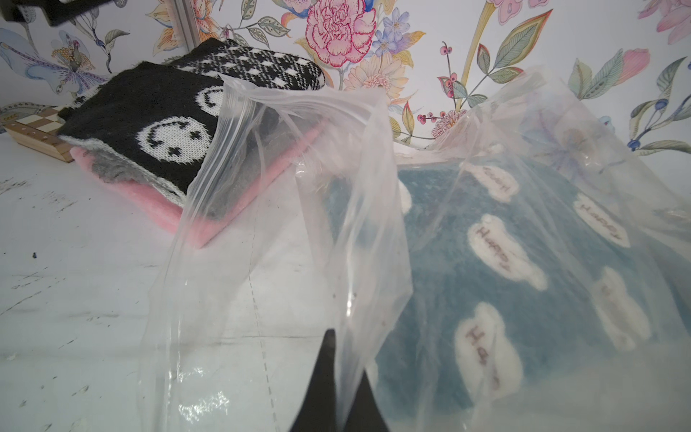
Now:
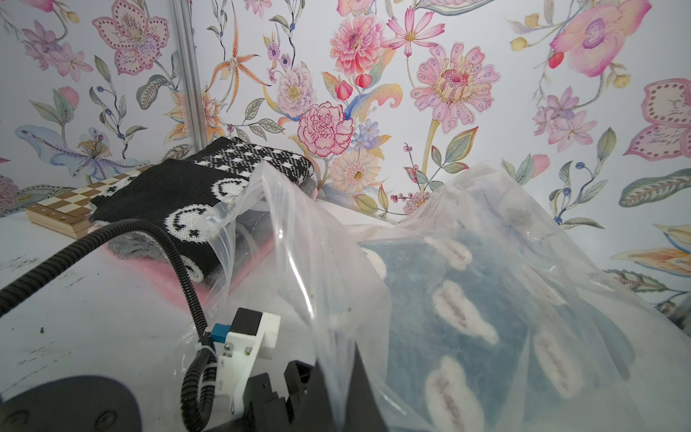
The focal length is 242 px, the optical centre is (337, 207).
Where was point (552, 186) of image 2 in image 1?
[641, 97]
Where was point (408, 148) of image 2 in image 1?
[447, 49]
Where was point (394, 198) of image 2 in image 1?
[422, 118]
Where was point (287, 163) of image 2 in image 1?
[291, 70]
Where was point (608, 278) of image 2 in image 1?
[677, 216]
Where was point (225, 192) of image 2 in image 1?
[212, 103]
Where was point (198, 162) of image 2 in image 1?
[181, 67]
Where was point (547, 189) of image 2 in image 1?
[631, 102]
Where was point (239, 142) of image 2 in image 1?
[233, 45]
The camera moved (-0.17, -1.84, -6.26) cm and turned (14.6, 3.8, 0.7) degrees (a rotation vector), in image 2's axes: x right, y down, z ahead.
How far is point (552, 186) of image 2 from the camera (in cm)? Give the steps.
In image 1: (641, 97)
Lens distortion: small, but non-square pixels can throw off triangulation
Depth by eye ≈ 46.5 cm
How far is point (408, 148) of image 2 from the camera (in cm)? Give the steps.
In image 1: (447, 49)
Lens distortion: small, but non-square pixels can throw off triangulation
Depth by eye ≈ 55.3 cm
